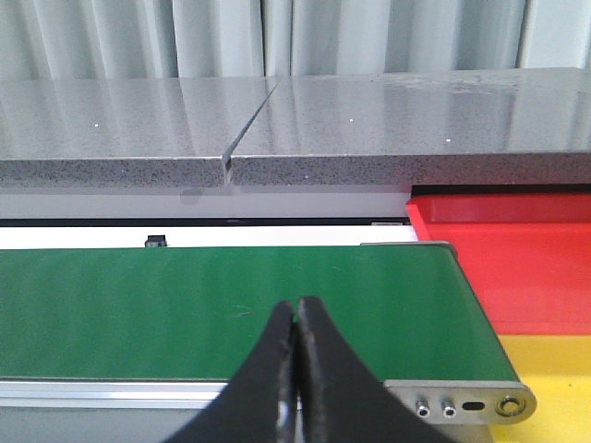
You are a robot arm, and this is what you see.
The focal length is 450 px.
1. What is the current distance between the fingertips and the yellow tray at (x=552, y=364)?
Approx. 0.297 m.
